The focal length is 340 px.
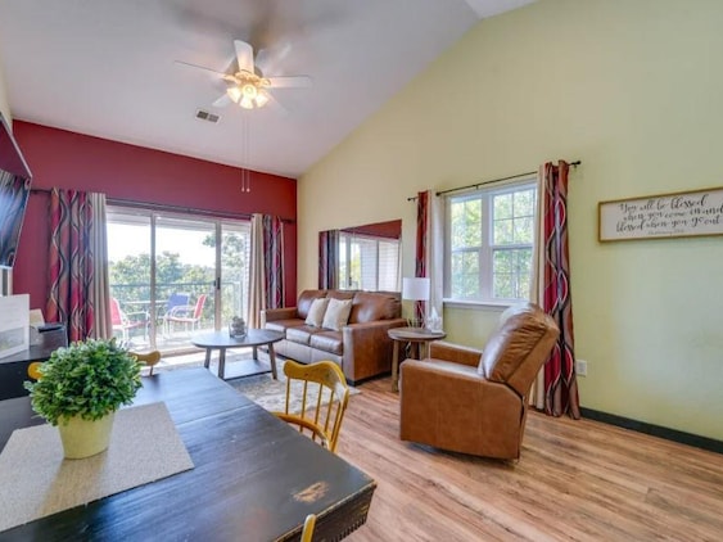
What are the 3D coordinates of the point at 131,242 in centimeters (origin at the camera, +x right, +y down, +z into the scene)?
(-299, -38, 442)

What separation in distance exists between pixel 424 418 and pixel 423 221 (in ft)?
7.15

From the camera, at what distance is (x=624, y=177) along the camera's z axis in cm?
260

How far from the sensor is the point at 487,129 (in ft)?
11.0

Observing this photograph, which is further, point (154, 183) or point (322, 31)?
point (154, 183)

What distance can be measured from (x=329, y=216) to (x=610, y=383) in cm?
392

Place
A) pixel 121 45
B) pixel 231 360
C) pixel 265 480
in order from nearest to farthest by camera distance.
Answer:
1. pixel 265 480
2. pixel 121 45
3. pixel 231 360

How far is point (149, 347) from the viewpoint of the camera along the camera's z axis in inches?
180

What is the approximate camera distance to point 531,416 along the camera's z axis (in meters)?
2.79

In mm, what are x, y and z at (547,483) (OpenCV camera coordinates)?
(1035, 1182, 1902)

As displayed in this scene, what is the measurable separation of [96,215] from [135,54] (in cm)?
195

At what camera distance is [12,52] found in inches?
114

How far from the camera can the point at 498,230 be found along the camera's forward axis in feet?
11.2

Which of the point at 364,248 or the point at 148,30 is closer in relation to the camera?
the point at 148,30

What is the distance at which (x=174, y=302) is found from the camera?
15.6 feet

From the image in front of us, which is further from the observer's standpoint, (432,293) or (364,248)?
(364,248)

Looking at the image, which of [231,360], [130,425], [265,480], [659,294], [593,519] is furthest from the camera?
[231,360]

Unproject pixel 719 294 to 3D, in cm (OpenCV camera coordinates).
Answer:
(237, 16, 227)

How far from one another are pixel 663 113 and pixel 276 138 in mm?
4006

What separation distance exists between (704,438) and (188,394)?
3188mm

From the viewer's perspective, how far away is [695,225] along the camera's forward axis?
2331 millimetres

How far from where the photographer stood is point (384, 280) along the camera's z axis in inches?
175

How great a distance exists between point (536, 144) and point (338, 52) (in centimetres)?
209
